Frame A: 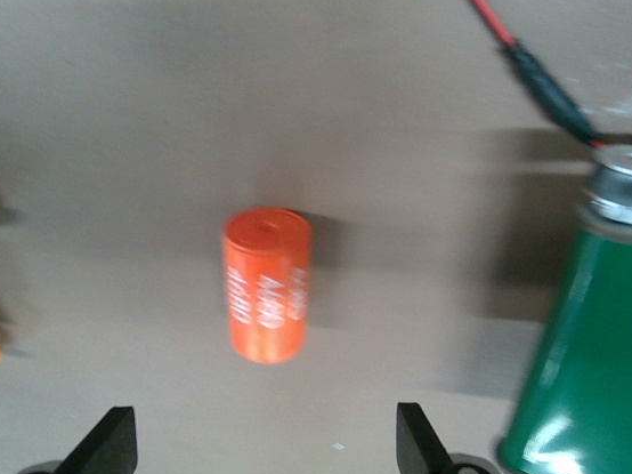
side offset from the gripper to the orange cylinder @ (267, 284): left: 0.5 centimetres
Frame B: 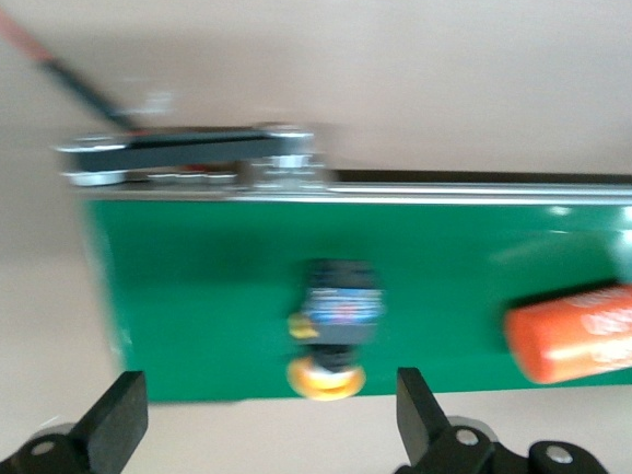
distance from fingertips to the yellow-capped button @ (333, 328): 7.3 centimetres
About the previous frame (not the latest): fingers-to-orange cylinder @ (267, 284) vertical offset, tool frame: up: 3.7 centimetres
